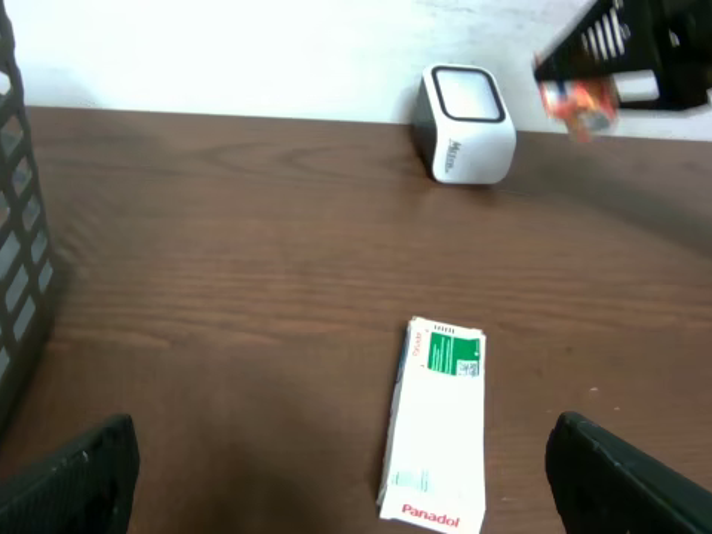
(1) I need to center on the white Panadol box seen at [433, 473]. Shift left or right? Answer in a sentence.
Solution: With the gripper as reference, the white Panadol box seen at [433, 473] sits to the right.
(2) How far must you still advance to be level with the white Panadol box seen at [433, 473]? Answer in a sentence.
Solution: The along-axis distance from the fingertips to the white Panadol box seen at [433, 473] works out to 110 mm.
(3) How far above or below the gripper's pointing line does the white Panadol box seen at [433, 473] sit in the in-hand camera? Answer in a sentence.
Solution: In the gripper frame, the vertical correction needed to align with the white Panadol box seen at [433, 473] is 138 mm down.
